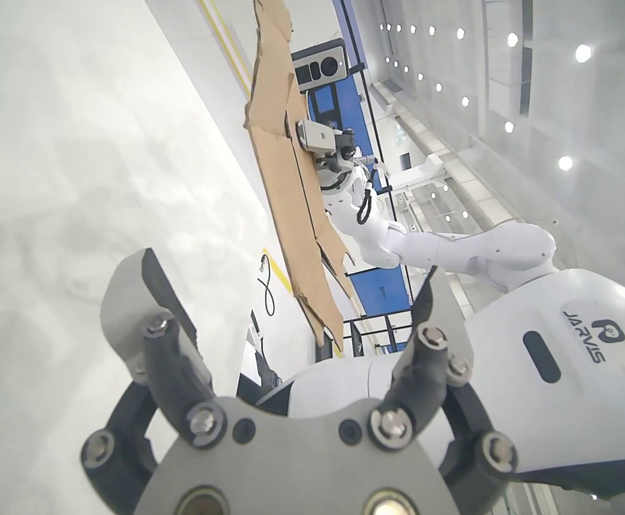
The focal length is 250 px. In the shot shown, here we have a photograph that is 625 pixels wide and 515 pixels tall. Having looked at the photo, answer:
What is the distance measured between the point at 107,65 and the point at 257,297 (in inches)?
60.23

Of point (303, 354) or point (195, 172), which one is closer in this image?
point (195, 172)

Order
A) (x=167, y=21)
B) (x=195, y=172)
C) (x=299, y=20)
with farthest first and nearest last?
(x=299, y=20)
(x=167, y=21)
(x=195, y=172)

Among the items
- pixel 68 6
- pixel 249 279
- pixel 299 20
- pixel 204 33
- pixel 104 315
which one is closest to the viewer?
pixel 104 315

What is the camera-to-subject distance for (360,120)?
111.82 inches

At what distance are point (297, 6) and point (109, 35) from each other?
2688 mm

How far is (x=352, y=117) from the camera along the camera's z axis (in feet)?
9.228

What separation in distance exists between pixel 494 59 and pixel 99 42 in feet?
19.277

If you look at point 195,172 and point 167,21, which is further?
point 167,21

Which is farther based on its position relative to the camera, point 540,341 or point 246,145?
point 246,145

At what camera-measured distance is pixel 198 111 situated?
0.506 m

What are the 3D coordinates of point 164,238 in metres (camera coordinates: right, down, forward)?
(-0.212, -0.027, 0.345)

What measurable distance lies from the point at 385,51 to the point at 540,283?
24.334 ft

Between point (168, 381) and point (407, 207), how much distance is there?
20.758 ft

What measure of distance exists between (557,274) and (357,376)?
0.377 m

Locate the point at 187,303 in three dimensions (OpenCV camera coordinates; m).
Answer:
(-0.185, 0.068, 0.359)

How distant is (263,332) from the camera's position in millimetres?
1673

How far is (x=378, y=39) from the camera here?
5.553 metres

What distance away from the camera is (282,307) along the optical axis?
2.062m

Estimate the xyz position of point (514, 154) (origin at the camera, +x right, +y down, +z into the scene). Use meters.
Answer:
(3.614, -1.829, 4.412)

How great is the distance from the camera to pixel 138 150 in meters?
0.334

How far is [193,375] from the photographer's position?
0.222 ft

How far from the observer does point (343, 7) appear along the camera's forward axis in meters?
2.161
